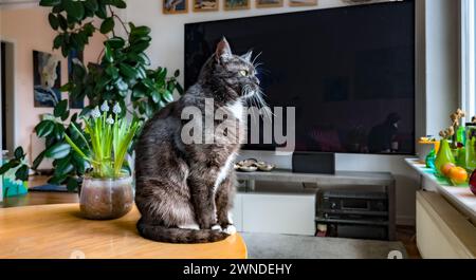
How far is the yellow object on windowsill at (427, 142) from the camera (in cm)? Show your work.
Opposite edges: (419, 138), (438, 149)
Real span ≈ 11.9 cm
Apparent span = √((438 - 419)² + (149 - 138)²) = 22 px
Focal length ≈ 370 px
Distance = focal length · real span / apparent span = 370 · 11.9 / 22 = 200.1 cm
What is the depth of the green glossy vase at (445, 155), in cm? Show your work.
Opposite edges: (448, 140), (438, 174)
Real span ≈ 15.2 cm
Apparent span = √((448 - 438)² + (174 - 140)²) = 35 px
Distance = focal length · real span / apparent span = 370 · 15.2 / 35 = 160.7 cm
